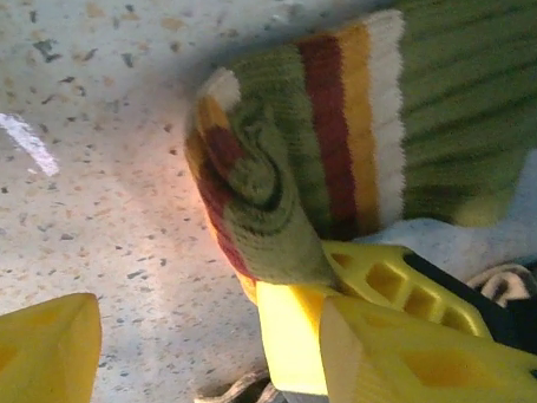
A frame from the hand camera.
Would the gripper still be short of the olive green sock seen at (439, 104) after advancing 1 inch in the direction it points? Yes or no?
yes
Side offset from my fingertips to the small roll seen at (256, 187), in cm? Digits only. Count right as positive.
+1.1
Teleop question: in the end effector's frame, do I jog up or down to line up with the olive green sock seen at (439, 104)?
up
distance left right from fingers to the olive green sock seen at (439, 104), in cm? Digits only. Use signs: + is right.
+6.6
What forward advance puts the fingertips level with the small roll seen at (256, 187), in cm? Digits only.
2.5
